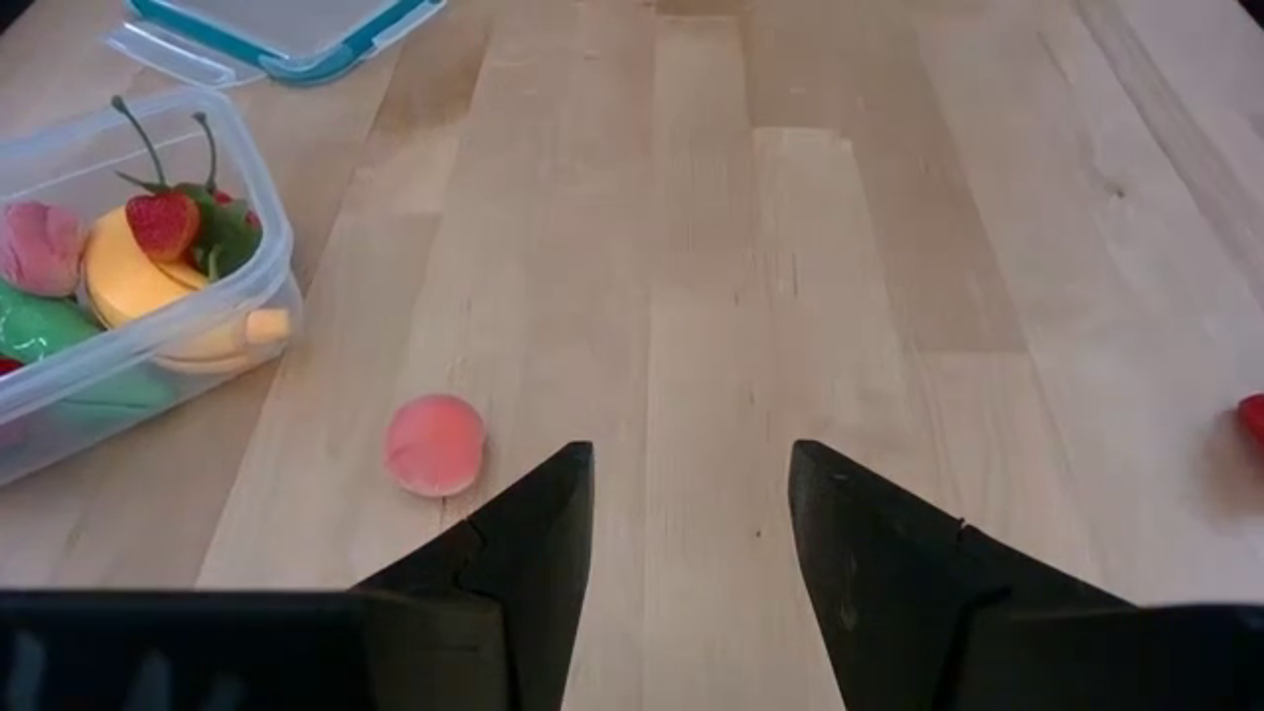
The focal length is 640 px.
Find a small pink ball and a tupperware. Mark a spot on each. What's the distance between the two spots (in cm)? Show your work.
Small pink ball: at (437, 435), depth ≈ 20.0 cm
Tupperware: at (129, 374), depth ≈ 20.5 cm
Gap in the image plane ≈ 10.4 cm
Depth gap = 20.5 − 20.0 = 0.5 cm
Straight-line distance = √(gap in the image plane² + depth gap²) = √(10.4² + 0.5²) = 10.4 cm
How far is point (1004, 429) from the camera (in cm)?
22.1
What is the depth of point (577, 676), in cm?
18.2
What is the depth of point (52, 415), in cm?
20.0
